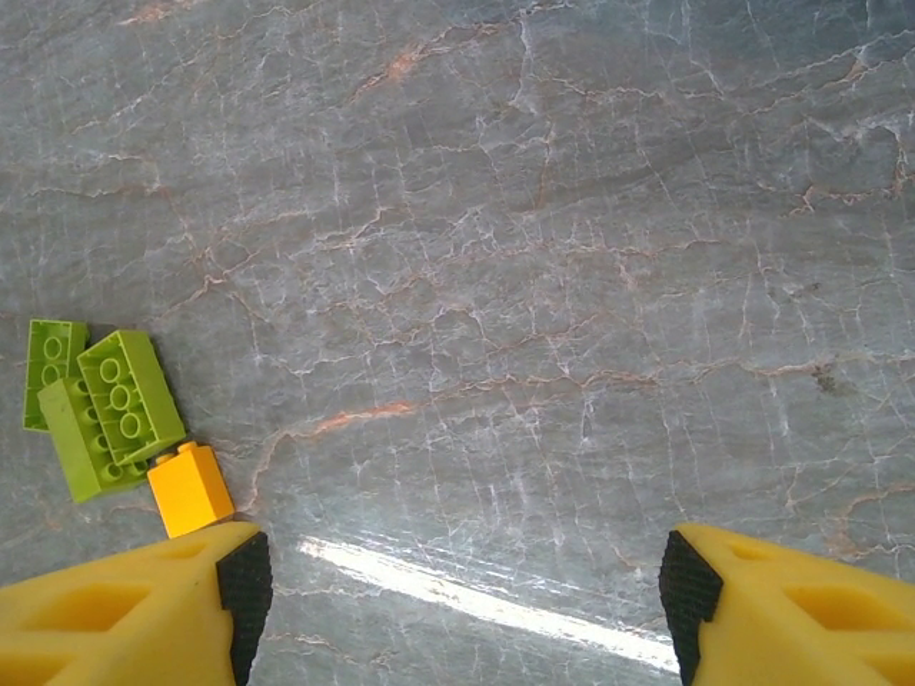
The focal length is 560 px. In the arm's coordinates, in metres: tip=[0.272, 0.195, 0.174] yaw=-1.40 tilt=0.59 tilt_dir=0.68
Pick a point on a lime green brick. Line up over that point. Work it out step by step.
Lime green brick: pixel (93, 475)
Spot straight below the gripper: (577, 437)
Gap right in the picture ≈ -0.236 m
Gap up in the picture ≈ -0.023 m
Picture right, in the arm's axes = (cos(yaw), sin(yaw)) = (cos(-1.40), sin(-1.40)) = (0.170, -0.985)
Picture up, in the arm's axes = (-sin(yaw), cos(yaw)) = (0.985, 0.170)
Move = gap right × picture right + gap up × picture up = -0.236 × (0.170, -0.985) + (-0.023) × (0.985, 0.170) = (-0.063, 0.229) m
Target = tip + move = (0.272, 0.195) + (-0.063, 0.229) = (0.209, 0.424) m
Length of the move = √((-0.063)² + 0.229²) = 0.238 m
Lined up before moving (within 0.02 m)? 0.238 ≥ 0.02, so no
